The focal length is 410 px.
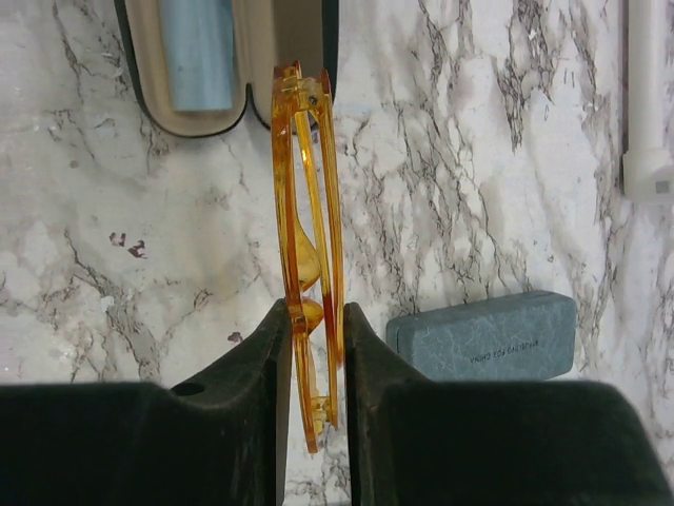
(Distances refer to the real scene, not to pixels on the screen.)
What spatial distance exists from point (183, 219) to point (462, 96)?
0.217m

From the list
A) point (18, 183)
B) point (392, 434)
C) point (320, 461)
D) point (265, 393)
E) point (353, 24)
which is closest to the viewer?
point (392, 434)

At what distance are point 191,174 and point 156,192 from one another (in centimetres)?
2.2

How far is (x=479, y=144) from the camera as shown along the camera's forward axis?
31.7cm

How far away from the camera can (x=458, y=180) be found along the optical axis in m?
0.314

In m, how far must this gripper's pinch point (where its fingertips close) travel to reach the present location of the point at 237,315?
0.128

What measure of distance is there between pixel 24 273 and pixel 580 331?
43.9 cm

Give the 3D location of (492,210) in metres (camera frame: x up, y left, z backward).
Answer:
(0.037, -0.122, -0.330)

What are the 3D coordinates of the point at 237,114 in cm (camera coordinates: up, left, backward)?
(7.9, 5.7, -22.9)

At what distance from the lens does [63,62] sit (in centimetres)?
20.8

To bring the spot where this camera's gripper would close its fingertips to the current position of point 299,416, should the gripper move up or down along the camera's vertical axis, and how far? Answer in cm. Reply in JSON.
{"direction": "down", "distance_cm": 9.3}

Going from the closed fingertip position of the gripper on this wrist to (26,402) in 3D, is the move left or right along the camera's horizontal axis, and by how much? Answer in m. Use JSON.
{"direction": "left", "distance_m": 0.019}

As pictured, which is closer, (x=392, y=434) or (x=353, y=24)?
(x=392, y=434)

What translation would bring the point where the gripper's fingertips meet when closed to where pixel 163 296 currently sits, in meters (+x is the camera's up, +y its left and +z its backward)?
(-0.004, 0.098, -0.093)

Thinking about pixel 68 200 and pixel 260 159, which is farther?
pixel 260 159

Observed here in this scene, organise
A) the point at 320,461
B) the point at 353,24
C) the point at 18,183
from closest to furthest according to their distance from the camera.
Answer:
the point at 18,183
the point at 353,24
the point at 320,461

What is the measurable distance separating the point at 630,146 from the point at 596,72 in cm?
7.5

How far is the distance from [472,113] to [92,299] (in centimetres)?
28.4

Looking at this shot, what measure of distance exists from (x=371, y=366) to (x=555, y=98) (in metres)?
0.345

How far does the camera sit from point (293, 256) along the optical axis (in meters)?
0.132

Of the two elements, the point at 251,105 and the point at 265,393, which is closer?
the point at 265,393

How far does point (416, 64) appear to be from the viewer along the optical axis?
0.941 feet

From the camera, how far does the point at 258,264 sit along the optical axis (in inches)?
10.30

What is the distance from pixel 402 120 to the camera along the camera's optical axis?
0.288m

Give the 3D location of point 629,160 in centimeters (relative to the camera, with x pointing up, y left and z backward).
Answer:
(8.7, -26.4, -37.3)

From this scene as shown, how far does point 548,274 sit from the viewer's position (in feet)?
1.196

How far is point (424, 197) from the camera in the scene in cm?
30.4
